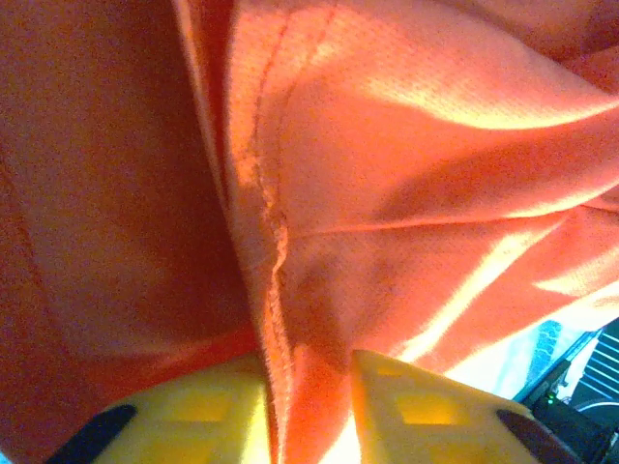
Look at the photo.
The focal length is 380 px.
Relative to the camera, is point [269, 208] nearer than point [400, 220]? (yes/no)
Yes.
Judging from the image, how far is point [135, 248] from point [467, 300] (centimeters)?
Between point [135, 248] and point [467, 300], the distance is 9.8cm.
What's the spatial distance between point [269, 208] and point [423, 24] (centimeters)?
The distance of point [269, 208] from point [423, 24] is about 5.1cm.
